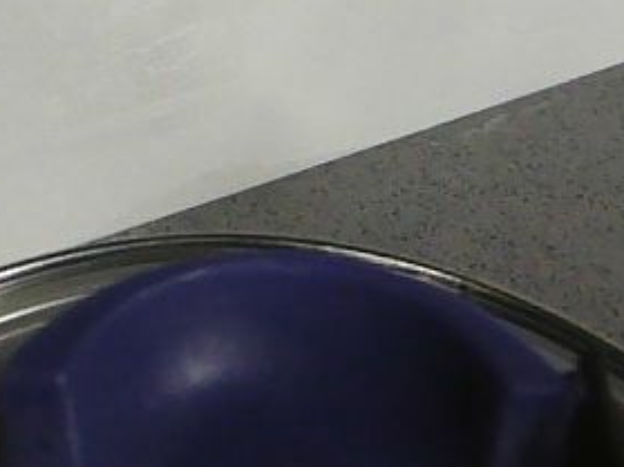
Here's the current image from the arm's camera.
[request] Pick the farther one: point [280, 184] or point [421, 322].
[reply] point [280, 184]
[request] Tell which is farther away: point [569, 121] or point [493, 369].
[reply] point [569, 121]
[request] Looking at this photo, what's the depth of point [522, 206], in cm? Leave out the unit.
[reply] 46.3
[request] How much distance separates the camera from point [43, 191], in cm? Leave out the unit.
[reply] 40.1
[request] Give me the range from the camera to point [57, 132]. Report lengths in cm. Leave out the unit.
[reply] 39.1
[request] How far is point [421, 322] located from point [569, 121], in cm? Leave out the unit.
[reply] 40.7
